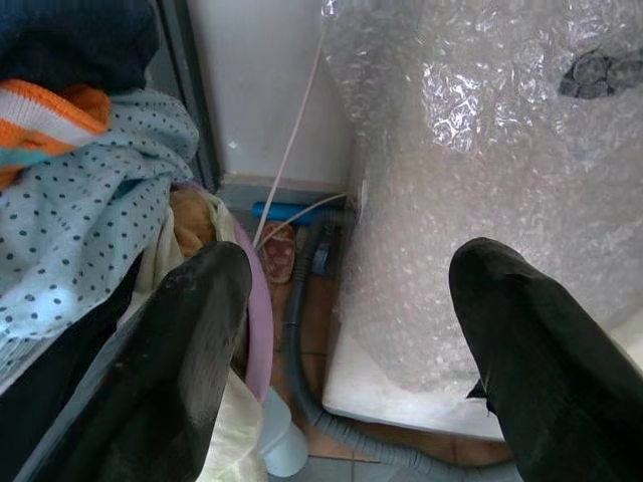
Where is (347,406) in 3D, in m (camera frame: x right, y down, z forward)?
(0.038, 0.284, 0.696)

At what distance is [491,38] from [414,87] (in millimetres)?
47

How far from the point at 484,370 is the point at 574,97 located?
14.3 centimetres

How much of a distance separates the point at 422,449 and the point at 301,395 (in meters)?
0.246

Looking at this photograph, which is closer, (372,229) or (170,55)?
(372,229)

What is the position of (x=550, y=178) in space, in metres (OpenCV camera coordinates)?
(0.111, -0.030, 0.200)

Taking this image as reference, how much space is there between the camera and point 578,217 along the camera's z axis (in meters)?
0.213

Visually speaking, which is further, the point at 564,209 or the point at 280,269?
the point at 280,269

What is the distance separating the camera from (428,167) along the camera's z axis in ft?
0.763

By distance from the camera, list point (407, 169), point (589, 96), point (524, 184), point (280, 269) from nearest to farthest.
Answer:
point (589, 96) < point (524, 184) < point (407, 169) < point (280, 269)

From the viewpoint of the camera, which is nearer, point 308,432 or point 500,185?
point 500,185

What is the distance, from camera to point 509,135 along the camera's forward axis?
0.192 metres

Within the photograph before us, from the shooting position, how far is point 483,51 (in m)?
0.174

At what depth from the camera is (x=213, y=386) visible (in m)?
0.077

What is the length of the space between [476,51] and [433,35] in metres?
0.022

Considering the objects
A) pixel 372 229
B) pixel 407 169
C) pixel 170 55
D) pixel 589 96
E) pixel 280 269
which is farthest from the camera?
pixel 280 269

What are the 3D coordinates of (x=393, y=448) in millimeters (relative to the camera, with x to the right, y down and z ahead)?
(125, 381, 745)

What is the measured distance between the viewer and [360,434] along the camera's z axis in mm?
747

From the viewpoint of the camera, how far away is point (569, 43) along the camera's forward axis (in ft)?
0.518

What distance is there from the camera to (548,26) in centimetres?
15.6

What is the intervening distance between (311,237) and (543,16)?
807mm

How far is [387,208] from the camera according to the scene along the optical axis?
0.909 ft

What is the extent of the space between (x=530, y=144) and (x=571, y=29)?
0.166ft
